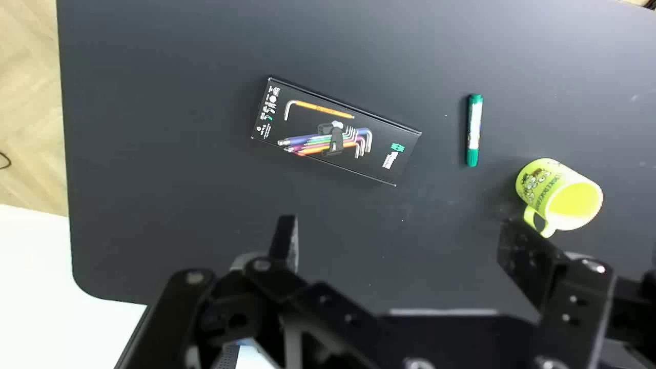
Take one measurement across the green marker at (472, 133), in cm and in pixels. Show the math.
Actual size ~ 11.8 cm
Edges: (470, 166), (476, 94)
Size in the image = sqrt((476 - 470)**2 + (166 - 94)**2) = 72 px
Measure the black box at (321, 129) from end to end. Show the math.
Actual size ~ 24.3 cm
Edges: (259, 106), (407, 161)
Size in the image = sqrt((407 - 259)**2 + (161 - 106)**2) = 158 px
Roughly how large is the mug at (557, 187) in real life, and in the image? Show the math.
Actual size ~ 12.1 cm
Edges: (548, 158), (570, 229)
Size in the image = sqrt((570 - 548)**2 + (229 - 158)**2) = 74 px
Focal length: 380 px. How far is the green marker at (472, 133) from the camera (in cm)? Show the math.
Depth = focal length * actual size / size in the image = 380 * 11.8 / 72 = 62.3 cm
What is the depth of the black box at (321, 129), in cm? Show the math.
Depth = focal length * actual size / size in the image = 380 * 24.3 / 158 = 58.4 cm
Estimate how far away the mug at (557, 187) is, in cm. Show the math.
Depth = focal length * actual size / size in the image = 380 * 12.1 / 74 = 62.1 cm
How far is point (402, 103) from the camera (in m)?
0.591
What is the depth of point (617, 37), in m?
0.566
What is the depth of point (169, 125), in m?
0.586
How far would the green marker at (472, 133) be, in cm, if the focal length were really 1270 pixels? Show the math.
Depth = focal length * actual size / size in the image = 1270 * 11.8 / 72 = 208.1 cm
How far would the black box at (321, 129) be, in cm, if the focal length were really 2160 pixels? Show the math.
Depth = focal length * actual size / size in the image = 2160 * 24.3 / 158 = 332.2 cm
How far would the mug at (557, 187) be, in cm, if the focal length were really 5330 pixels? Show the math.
Depth = focal length * actual size / size in the image = 5330 * 12.1 / 74 = 871.5 cm
